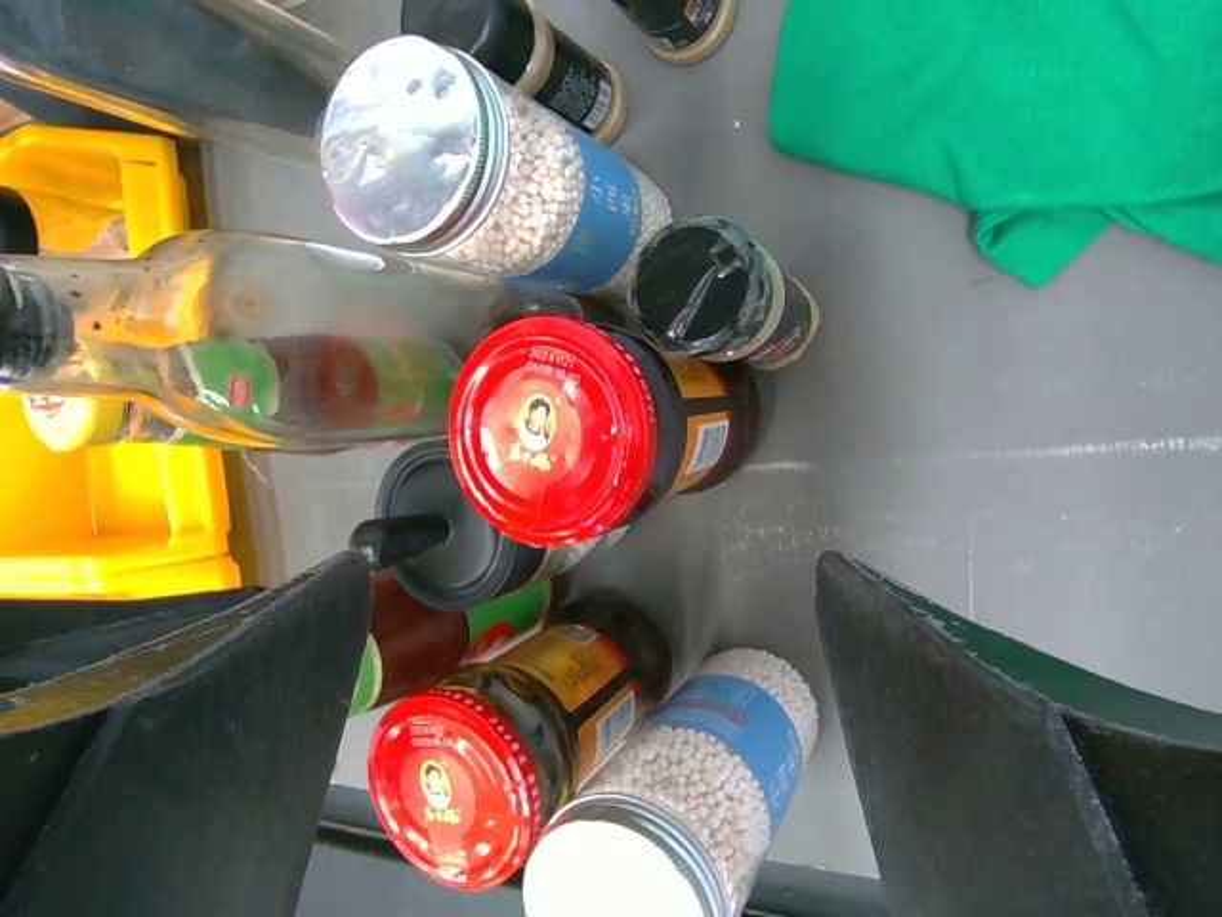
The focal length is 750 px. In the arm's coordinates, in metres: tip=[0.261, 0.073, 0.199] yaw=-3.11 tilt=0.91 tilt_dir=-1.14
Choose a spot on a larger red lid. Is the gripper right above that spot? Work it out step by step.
Larger red lid: pixel (554, 419)
Where the gripper would land: (790, 490)
Offset right in the picture ≈ -0.037 m
Offset up in the picture ≈ 0.029 m
Picture right, in the arm's axes = (cos(yaw), sin(yaw)) = (cos(-3.11), sin(-3.11)) = (-1.000, -0.032)
Picture up, in the arm's axes = (-sin(yaw), cos(yaw)) = (0.032, -1.000)
Move = offset right × picture right + offset up × picture up = -0.037 × (-1.000, -0.032) + 0.029 × (0.032, -1.000) = (0.038, -0.028) m
Target = tip + move = (0.261, 0.073) + (0.038, -0.028) = (0.299, 0.045) m
Distance to move = √(0.038² + (-0.028)²) = 0.047 m
Lined up (within 0.02 m)? 0.047 ≥ 0.02, so no
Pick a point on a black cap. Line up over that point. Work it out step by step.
Black cap: pixel (701, 266)
Where the gripper would land: (790, 490)
Offset right in the picture ≈ -0.004 m
Offset up in the picture ≈ 0.074 m
Picture right, in the arm's axes = (cos(yaw), sin(yaw)) = (cos(-3.11), sin(-3.11)) = (-1.000, -0.032)
Picture up, in the arm's axes = (-sin(yaw), cos(yaw)) = (0.032, -1.000)
Move = offset right × picture right + offset up × picture up = -0.004 × (-1.000, -0.032) + 0.074 × (0.032, -1.000) = (0.006, -0.074) m
Target = tip + move = (0.261, 0.073) + (0.006, -0.074) = (0.267, -0.001) m
Distance to move = √(0.006² + (-0.074)²) = 0.074 m
Lined up already (within 0.02 m)? 0.074 ≥ 0.02, so no
